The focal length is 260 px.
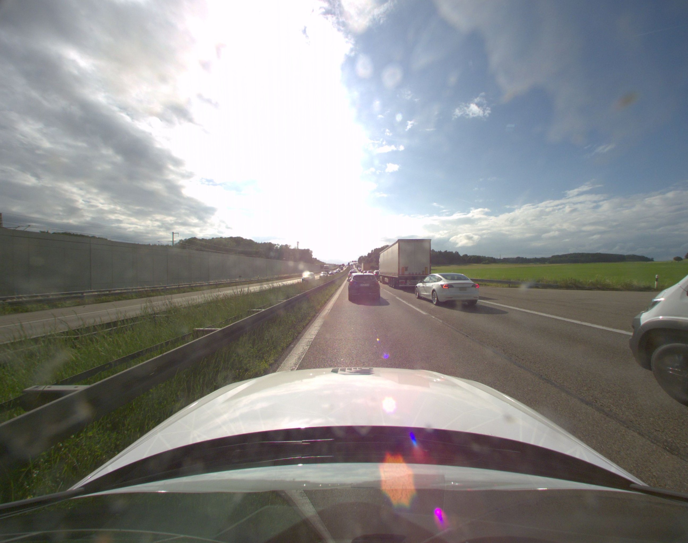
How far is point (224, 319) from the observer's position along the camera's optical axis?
4514mm

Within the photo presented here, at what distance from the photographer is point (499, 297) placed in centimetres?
1423

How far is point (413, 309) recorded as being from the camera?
10.2 meters

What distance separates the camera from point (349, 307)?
35.7 ft

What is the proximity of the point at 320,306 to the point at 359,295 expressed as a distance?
3.09 meters

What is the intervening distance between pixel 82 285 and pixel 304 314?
27611mm

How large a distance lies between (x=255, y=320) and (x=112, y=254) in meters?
31.1

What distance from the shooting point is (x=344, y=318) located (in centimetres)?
855

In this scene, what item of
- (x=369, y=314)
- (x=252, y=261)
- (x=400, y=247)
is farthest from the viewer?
(x=252, y=261)

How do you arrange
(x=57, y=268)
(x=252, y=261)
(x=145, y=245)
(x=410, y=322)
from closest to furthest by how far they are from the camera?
(x=410, y=322) → (x=57, y=268) → (x=145, y=245) → (x=252, y=261)

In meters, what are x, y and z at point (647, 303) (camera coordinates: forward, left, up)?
(3.28, -3.80, -0.42)

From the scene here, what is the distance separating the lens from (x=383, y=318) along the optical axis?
836cm

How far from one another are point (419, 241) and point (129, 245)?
3128cm

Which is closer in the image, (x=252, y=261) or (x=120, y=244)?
(x=120, y=244)

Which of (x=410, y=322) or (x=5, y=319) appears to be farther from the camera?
(x=5, y=319)

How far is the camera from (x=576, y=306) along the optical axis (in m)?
10.3

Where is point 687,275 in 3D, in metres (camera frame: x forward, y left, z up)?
(2.71, -3.57, -0.05)

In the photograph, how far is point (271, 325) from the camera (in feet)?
17.7

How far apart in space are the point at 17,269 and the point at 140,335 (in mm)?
27088

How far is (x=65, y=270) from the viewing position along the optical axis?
22.3 meters

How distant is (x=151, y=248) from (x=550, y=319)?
3914cm

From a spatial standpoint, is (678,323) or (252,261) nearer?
(678,323)

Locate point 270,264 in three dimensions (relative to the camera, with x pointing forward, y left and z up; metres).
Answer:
(78.15, 23.73, 1.72)
